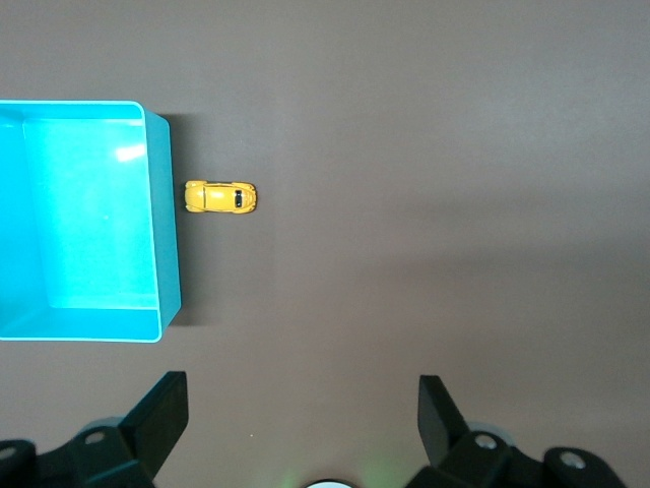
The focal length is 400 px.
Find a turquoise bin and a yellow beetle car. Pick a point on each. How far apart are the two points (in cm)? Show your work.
Turquoise bin: at (88, 254), depth ≈ 62.4 cm
Yellow beetle car: at (236, 197), depth ≈ 57.7 cm
Gap across the image ≈ 26.1 cm
Depth gap = 62.4 - 57.7 = 4.7 cm
Total distance = √(gap across the image² + depth gap²) = √(26.1² + 4.7²) = 26.5 cm
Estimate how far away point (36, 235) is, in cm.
61.2
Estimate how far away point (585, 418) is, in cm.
67.7
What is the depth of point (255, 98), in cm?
57.5
